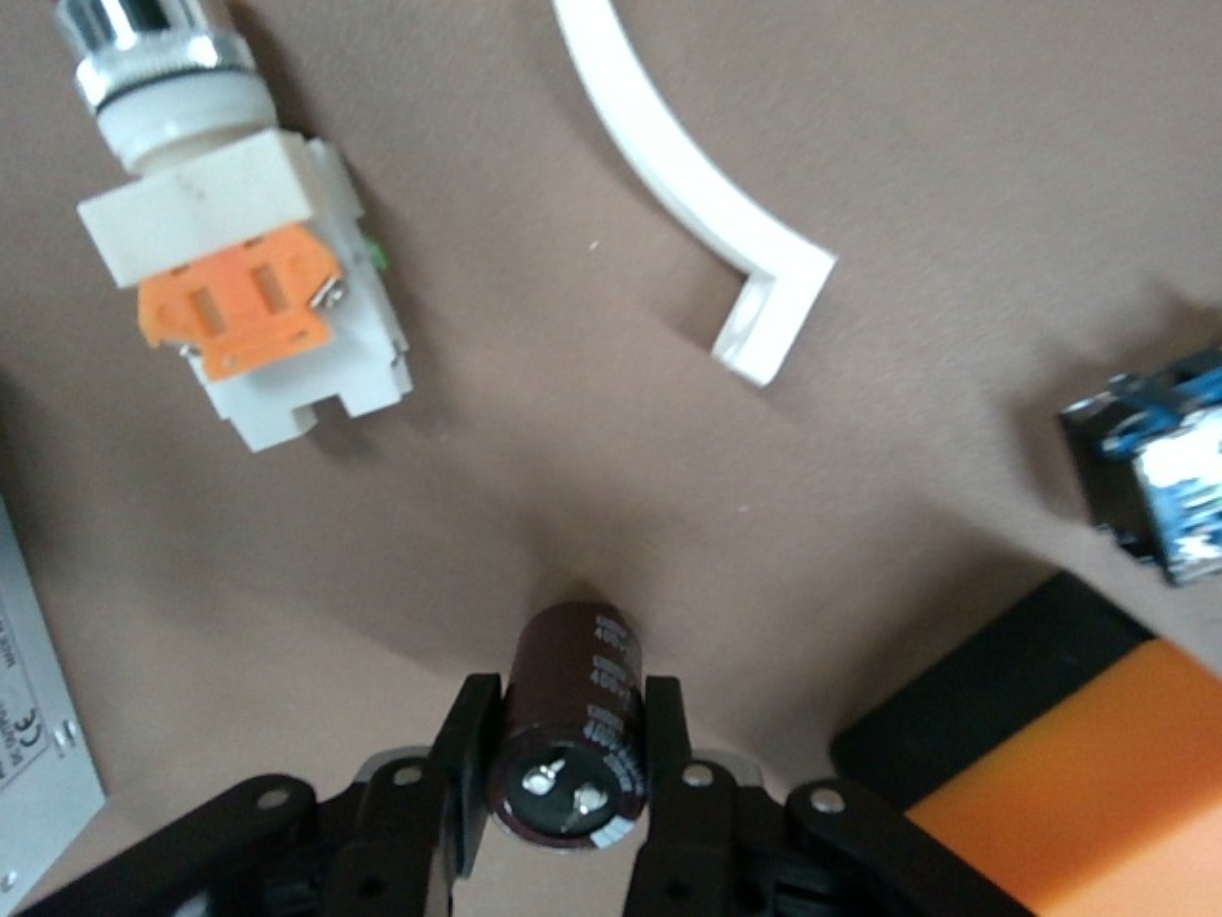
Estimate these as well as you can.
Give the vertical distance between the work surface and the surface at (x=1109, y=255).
About 0 cm.
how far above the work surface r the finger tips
About 2 cm.
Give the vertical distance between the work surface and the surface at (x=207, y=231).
About 3 cm.
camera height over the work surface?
About 16 cm.
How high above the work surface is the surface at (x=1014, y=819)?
About 5 cm.
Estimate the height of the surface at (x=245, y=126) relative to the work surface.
About 2 cm.
